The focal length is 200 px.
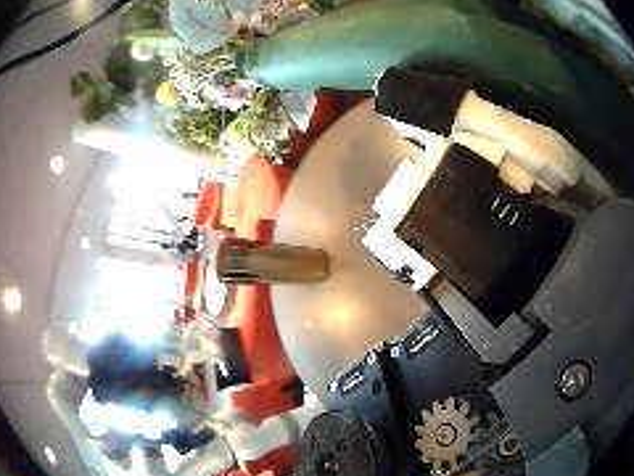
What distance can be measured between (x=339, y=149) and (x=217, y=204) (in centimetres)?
291.6

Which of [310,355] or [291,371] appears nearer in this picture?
[310,355]

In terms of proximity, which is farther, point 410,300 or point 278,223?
point 278,223

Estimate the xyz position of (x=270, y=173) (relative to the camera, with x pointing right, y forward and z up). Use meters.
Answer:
(-0.420, 1.734, 0.583)

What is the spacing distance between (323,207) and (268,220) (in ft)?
2.554

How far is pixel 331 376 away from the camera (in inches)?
18.60

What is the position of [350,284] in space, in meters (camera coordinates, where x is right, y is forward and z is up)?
(0.081, 0.484, -0.114)

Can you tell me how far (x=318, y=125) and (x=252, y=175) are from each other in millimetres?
874

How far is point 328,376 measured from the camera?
479 millimetres

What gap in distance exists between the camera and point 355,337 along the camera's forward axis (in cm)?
44.6

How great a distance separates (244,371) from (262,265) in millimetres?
1022

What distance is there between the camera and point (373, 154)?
1.573ft

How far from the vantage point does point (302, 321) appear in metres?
0.591

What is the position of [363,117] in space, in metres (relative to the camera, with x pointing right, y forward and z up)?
(0.136, 0.520, 0.351)

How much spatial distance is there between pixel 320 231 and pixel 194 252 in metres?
5.066

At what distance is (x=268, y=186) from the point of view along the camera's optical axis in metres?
1.717

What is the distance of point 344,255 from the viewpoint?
51.1 cm

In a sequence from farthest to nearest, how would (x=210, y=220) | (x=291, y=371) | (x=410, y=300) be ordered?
1. (x=210, y=220)
2. (x=291, y=371)
3. (x=410, y=300)

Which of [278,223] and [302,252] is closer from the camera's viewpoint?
[302,252]

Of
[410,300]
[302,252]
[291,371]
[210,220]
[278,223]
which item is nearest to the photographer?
[410,300]

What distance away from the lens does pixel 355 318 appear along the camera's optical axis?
17.94 inches

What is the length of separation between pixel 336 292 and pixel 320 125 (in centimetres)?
172.8

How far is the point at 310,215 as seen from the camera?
0.639 metres
